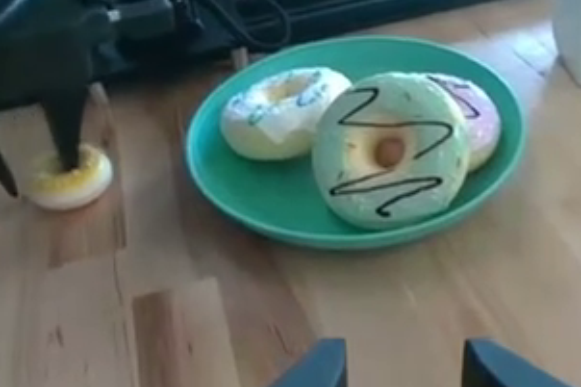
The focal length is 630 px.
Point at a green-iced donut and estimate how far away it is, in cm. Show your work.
Location: (389, 156)
Endpoints: (315, 168), (464, 131)
Apparent size = √((464 − 315)² + (168 − 131)²) = 154 px
Actual size ≈ 8.0 cm
Distance = focal length × actual size / apparent size = 630 × 8.0 / 154 = 32.7 cm
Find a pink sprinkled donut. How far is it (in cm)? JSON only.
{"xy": [483, 145], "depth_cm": 34.5}
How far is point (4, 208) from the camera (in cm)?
38.0
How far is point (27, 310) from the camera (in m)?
0.321
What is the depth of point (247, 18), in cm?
48.8
